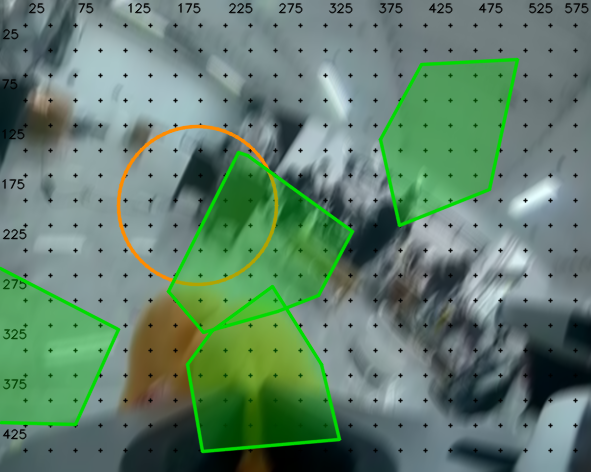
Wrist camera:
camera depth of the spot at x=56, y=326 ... 45.8 cm
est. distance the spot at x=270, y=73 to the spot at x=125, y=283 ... 581.4 cm
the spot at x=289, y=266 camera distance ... 294.8 cm
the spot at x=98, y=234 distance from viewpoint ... 107.4 cm
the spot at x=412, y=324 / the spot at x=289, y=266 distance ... 277.3 cm
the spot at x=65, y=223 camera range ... 94.0 cm
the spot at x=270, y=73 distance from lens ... 487.8 cm
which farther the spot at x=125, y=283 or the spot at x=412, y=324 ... the spot at x=412, y=324
